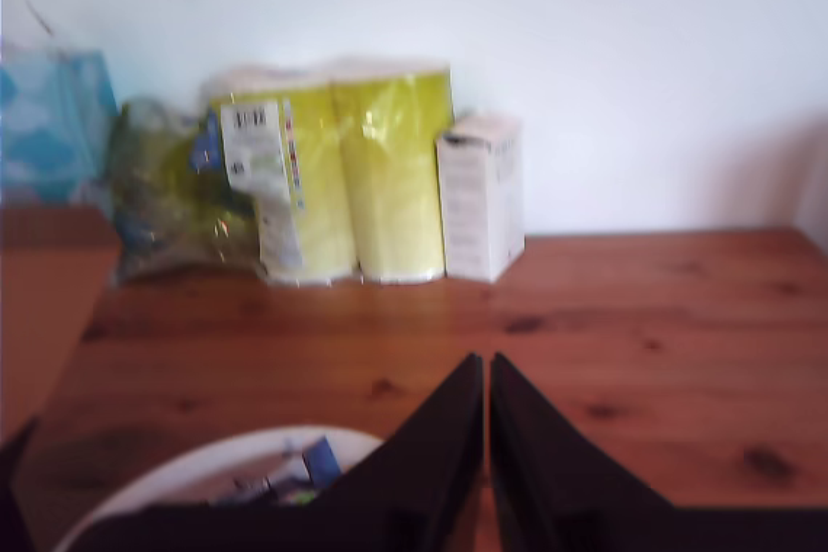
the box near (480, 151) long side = 16.8cm
